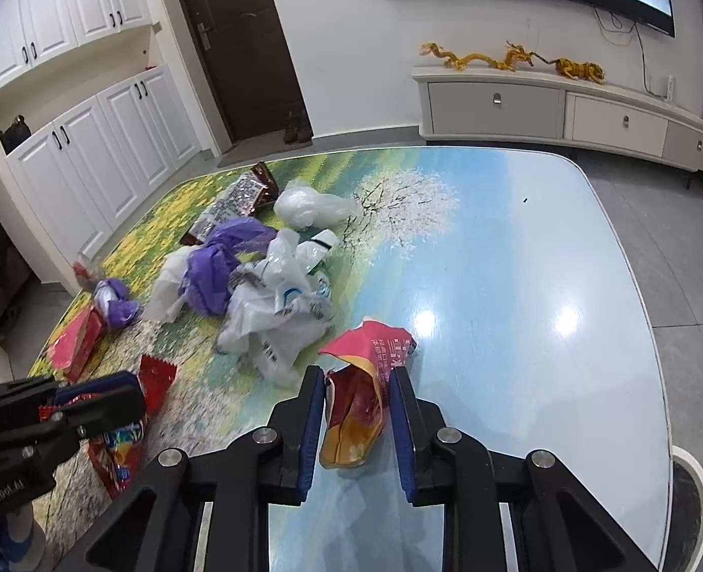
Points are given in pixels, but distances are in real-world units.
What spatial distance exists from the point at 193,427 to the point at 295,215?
6.42 inches

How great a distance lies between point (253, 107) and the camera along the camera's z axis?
209.3 centimetres

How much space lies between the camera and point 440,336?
0.520 feet

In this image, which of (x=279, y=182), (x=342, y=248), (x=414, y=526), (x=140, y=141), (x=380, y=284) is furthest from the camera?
(x=140, y=141)

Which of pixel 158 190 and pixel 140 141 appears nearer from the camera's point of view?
pixel 140 141

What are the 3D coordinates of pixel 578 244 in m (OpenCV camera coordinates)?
(0.160, -0.031, 0.177)

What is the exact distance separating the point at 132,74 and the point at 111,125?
2.021 feet

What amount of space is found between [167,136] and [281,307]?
242.1cm

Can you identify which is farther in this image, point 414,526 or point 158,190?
point 158,190

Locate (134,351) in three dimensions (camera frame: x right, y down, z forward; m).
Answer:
(-0.174, 0.051, 0.203)

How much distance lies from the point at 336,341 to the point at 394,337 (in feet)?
0.09

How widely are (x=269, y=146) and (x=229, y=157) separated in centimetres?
36.1

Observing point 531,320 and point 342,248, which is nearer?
point 531,320

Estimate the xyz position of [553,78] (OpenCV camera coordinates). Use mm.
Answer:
(817, -856, 868)

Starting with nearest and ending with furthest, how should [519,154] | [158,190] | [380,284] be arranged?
[380,284] < [519,154] < [158,190]

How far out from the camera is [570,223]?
0.632ft

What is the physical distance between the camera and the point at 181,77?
5.657ft

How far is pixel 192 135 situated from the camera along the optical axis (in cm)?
209.7

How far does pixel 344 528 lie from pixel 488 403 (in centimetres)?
8.5

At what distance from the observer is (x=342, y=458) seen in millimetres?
109

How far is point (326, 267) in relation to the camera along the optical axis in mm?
215

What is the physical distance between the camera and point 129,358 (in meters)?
0.20

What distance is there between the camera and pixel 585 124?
0.92m
